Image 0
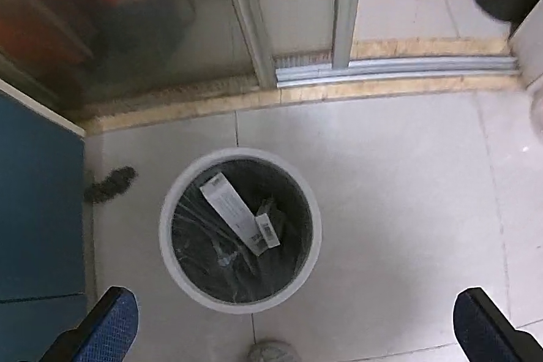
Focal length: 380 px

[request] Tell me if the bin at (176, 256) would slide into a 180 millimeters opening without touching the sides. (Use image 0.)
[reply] no
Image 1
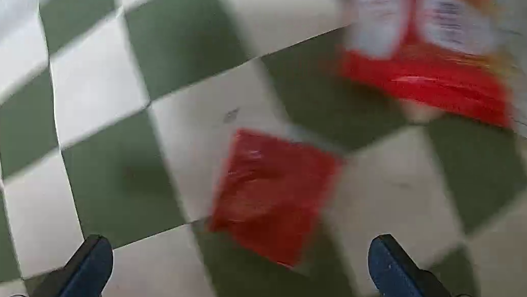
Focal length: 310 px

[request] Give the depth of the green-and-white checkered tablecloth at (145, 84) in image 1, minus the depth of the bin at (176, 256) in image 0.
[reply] -378 millimeters
